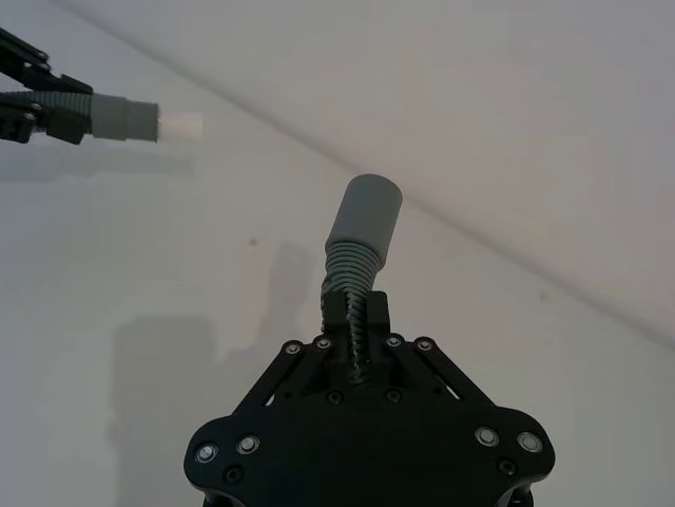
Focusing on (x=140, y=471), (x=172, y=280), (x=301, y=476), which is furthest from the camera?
(x=172, y=280)

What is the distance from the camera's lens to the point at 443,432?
4.10 inches

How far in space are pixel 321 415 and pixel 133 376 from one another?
0.472ft

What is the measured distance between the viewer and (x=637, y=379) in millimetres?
336

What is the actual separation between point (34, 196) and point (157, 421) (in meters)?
0.163

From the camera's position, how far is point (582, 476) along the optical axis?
260 millimetres

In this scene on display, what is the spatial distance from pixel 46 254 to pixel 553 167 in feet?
1.244

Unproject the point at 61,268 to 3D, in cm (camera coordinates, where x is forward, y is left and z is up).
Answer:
(23.1, 15.7, -0.9)

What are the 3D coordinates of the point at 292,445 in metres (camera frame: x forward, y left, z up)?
(0.102, 0.012, -0.047)

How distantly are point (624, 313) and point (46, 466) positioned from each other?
454 millimetres

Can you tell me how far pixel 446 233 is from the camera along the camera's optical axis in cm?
37.9

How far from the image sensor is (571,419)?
286 millimetres

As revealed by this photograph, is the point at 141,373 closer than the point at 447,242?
Yes

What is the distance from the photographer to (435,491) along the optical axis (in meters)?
0.091

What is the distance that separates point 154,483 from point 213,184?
20.3 centimetres

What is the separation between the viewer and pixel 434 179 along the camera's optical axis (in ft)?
1.326

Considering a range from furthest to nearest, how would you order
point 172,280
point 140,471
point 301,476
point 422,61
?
point 422,61 → point 172,280 → point 140,471 → point 301,476

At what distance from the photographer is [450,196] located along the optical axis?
408 mm

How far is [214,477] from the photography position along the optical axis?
3.72 inches

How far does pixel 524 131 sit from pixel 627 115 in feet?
0.237

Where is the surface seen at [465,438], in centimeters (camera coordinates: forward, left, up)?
(10.2, -3.1, -4.6)

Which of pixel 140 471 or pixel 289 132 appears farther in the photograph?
pixel 289 132

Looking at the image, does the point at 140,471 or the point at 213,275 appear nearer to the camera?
the point at 140,471
